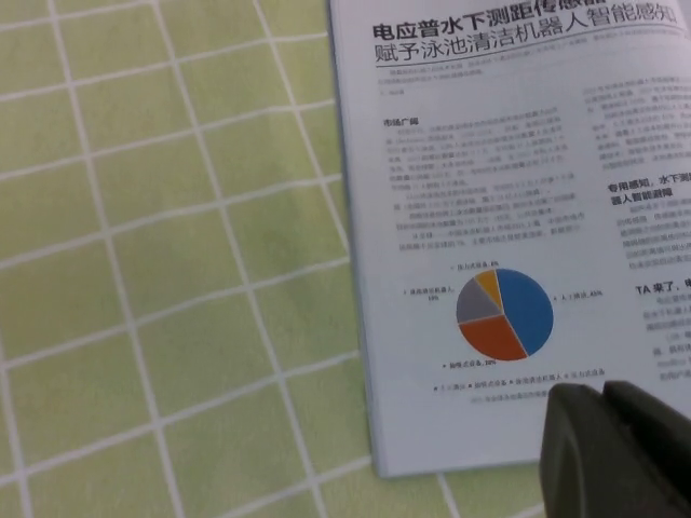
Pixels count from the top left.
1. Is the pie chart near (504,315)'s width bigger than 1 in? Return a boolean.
true
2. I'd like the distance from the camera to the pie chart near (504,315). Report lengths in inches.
12.0 in
